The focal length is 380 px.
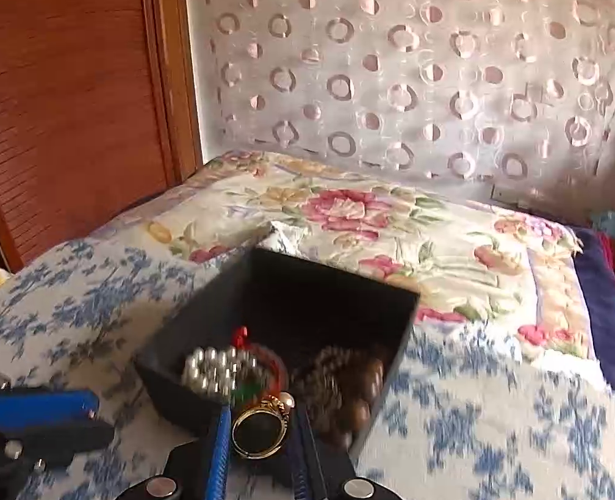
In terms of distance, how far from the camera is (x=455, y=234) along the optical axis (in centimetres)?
103.7

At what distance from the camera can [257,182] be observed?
1.264 m

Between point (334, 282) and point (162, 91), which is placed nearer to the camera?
point (334, 282)

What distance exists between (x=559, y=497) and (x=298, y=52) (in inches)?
82.77

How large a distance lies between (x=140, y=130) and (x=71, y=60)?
0.375 metres

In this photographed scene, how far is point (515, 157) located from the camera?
1.707 m

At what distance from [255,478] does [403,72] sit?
76.58 inches

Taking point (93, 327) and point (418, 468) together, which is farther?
point (93, 327)

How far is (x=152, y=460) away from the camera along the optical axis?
0.181 metres

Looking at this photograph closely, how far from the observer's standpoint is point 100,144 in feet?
3.254

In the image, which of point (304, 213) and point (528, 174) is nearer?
point (304, 213)

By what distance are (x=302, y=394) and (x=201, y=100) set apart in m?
2.315

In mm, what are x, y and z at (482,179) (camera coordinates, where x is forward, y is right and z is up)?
(1847, 939, 408)

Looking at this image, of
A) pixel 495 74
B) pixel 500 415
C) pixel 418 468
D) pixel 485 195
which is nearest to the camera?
pixel 418 468

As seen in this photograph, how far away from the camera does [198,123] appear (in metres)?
2.265

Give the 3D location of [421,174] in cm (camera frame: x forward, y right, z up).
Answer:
(196.8, 62.0, 42.4)

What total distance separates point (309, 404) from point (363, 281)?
86mm

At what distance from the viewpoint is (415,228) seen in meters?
1.056

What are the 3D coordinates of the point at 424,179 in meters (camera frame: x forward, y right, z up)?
(1.976, 0.643, 0.400)

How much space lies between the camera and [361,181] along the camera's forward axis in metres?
1.325

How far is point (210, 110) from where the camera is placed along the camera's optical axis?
218.9cm

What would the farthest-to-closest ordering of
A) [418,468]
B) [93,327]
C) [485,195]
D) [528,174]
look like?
1. [485,195]
2. [528,174]
3. [93,327]
4. [418,468]

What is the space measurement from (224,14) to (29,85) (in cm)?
148.9
